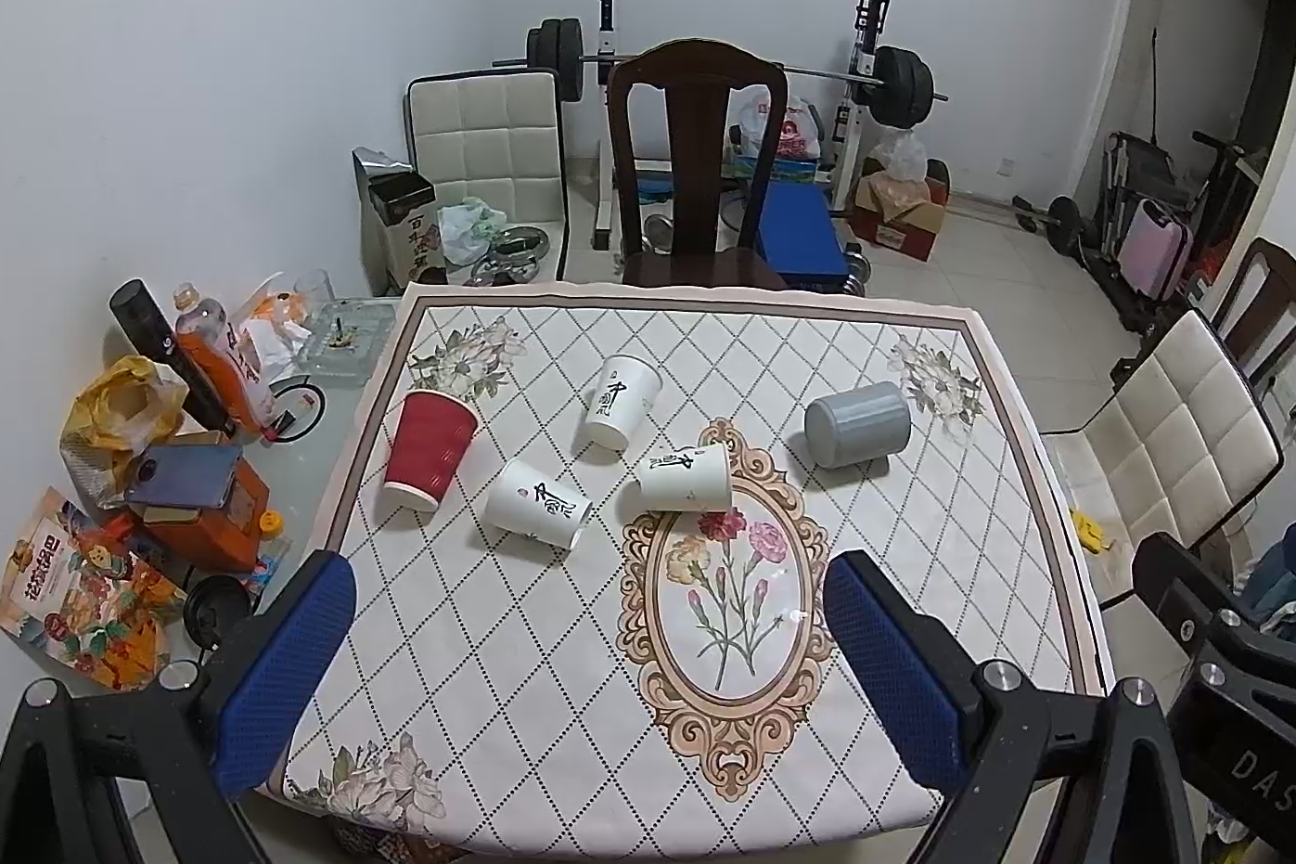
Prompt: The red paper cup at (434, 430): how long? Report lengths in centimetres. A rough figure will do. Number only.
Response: 12

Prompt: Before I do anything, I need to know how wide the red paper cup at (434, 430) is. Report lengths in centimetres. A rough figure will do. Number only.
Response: 7

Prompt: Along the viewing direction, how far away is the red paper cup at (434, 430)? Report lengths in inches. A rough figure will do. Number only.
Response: 22

